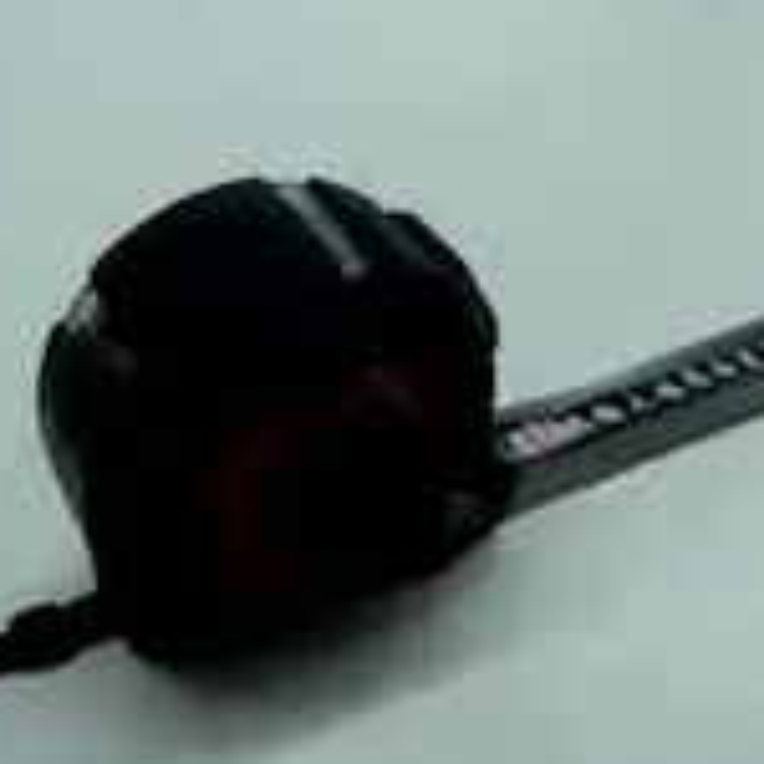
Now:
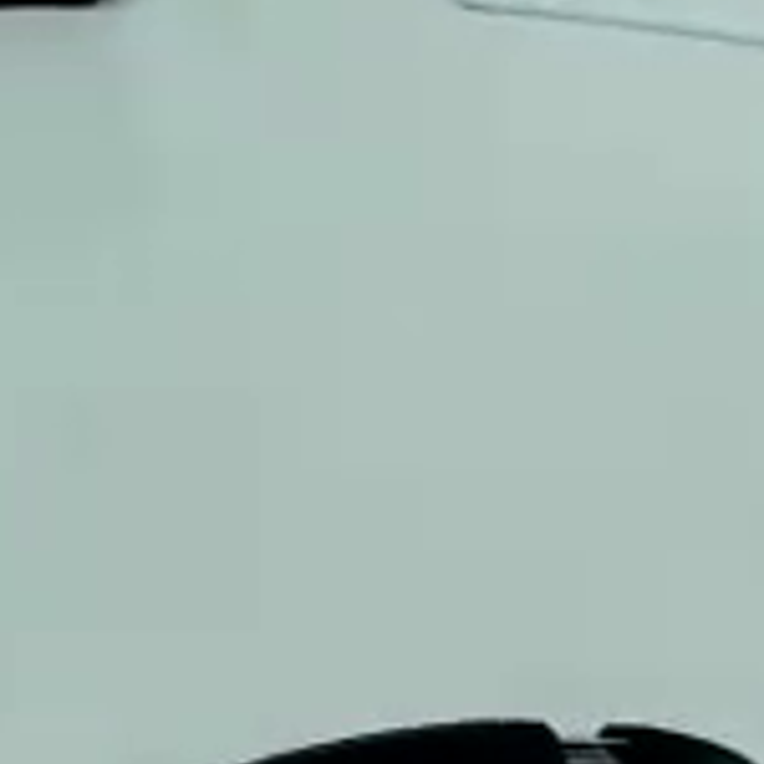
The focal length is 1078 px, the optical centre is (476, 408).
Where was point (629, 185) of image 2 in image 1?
[273, 49]
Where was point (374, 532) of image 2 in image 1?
hidden
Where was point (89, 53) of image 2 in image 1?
out of view
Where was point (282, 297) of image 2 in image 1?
[50, 174]
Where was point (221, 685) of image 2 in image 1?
hidden
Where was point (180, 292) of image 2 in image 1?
out of view
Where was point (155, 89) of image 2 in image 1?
out of view
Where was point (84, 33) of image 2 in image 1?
out of view
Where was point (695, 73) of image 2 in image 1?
out of view
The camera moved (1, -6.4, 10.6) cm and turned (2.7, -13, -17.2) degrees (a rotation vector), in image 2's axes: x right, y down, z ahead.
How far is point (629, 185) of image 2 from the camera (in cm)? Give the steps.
Match in image 1: (273, 49)
Lens distortion: too large to triangulate
Depth ≈ 32.8 cm
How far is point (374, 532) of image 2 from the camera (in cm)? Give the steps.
Match in image 1: hidden, so can't triangulate
Depth ≈ 21.2 cm
